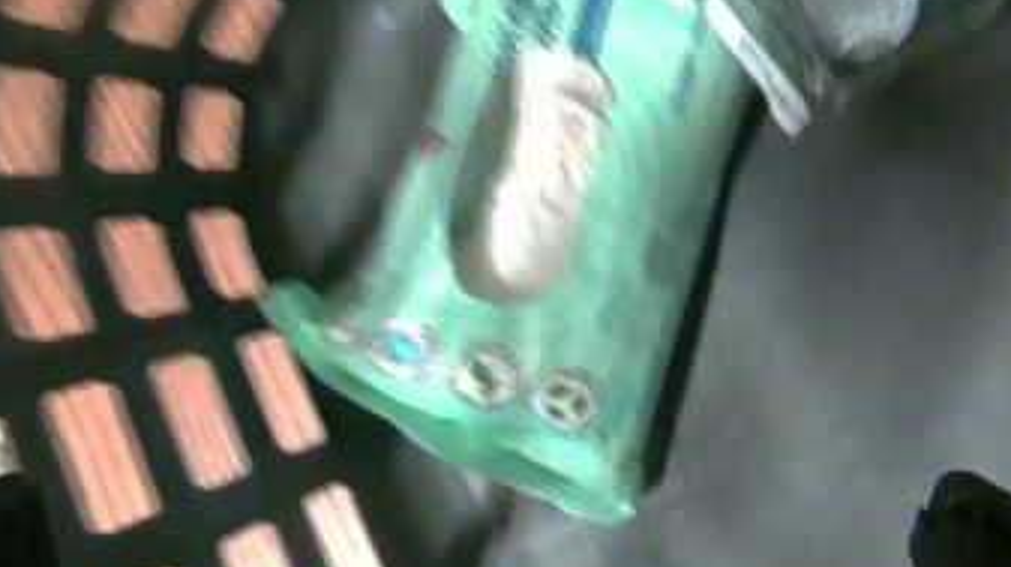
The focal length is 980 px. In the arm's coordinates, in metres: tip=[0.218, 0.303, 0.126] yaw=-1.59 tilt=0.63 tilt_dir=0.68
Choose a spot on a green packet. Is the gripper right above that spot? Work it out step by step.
Green packet: pixel (490, 334)
Where the gripper would land: (673, 382)
Error right in the picture ~ -0.025 m
Error up in the picture ~ 0.010 m
Picture right, in the arm's axes = (cos(yaw), sin(yaw)) = (cos(-1.59), sin(-1.59)) = (-0.019, -1.000)
Picture up, in the arm's axes = (-sin(yaw), cos(yaw)) = (1.000, -0.019)
Move = error right * picture right + error up * picture up = -0.025 * (-0.019, -1.000) + 0.010 * (1.000, -0.019) = (0.010, 0.025) m
New position = tip + move = (0.218, 0.303) + (0.010, 0.025) = (0.228, 0.328) m
Length of the move = sqrt(0.010**2 + 0.025**2) = 0.027 m
Lined up (within 0.02 m)? 0.027 >= 0.02, so no
